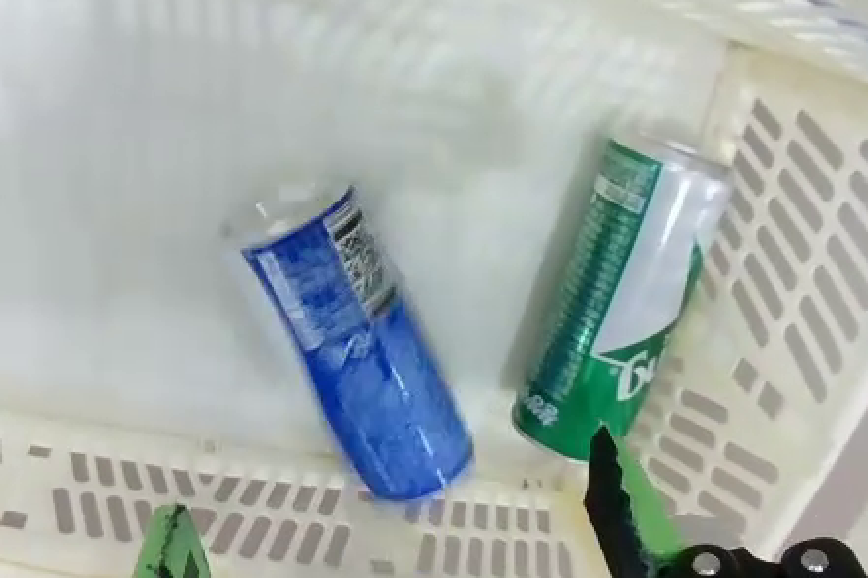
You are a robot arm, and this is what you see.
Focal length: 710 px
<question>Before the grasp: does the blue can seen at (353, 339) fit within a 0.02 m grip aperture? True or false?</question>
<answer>false</answer>
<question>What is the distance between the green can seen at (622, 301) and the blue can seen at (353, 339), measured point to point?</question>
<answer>about 0.103 m</answer>
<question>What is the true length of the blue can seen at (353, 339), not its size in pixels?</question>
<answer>about 0.137 m</answer>
